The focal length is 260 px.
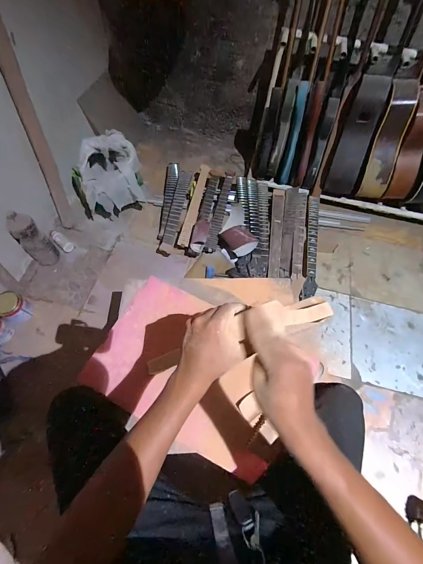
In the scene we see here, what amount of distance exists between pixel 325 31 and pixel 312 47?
63 millimetres

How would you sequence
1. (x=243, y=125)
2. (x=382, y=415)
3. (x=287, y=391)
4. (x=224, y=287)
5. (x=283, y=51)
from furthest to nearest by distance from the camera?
(x=243, y=125) → (x=283, y=51) → (x=382, y=415) → (x=224, y=287) → (x=287, y=391)

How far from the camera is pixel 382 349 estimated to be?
3.703 feet

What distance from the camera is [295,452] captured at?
11.99 inches

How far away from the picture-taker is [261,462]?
23.19 inches

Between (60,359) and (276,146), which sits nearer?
(60,359)

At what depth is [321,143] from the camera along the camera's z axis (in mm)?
1263

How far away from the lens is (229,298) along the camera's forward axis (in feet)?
2.547

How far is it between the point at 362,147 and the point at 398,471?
4.368 ft

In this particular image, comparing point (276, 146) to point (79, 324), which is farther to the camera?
point (276, 146)

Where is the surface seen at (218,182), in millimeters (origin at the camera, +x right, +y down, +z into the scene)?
(39, -553, 1444)

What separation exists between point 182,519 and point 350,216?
1.527m

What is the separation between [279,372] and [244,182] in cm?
138.8

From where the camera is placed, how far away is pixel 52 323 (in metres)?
1.105

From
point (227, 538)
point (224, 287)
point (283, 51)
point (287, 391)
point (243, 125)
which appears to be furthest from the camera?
point (243, 125)

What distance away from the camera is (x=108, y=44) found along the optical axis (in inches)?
51.23

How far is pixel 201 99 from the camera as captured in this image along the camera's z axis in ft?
5.175

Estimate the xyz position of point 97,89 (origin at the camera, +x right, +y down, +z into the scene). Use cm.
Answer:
(-59.9, -101.1, 136.0)

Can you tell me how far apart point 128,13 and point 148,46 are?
0.148 meters

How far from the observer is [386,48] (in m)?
1.056

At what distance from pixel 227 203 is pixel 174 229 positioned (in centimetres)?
33.5

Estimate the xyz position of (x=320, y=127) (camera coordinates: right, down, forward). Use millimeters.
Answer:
(518, -733, 1230)

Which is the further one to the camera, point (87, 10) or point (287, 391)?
point (87, 10)
